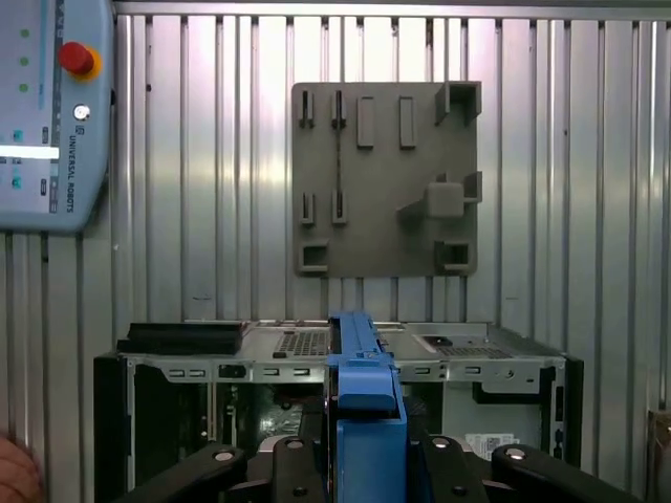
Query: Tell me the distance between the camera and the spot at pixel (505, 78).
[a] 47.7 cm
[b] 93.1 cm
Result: [a]
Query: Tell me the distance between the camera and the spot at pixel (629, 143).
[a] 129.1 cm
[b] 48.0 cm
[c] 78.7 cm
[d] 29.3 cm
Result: [b]
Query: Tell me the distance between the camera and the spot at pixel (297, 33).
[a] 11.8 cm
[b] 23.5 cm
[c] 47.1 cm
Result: [c]
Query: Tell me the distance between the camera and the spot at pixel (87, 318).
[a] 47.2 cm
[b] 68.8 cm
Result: [a]
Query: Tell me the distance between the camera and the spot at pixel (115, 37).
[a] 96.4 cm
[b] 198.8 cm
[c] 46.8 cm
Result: [c]
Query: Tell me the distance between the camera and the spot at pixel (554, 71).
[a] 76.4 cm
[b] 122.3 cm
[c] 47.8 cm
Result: [c]
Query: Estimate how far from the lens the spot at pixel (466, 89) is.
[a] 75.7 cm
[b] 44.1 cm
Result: [b]
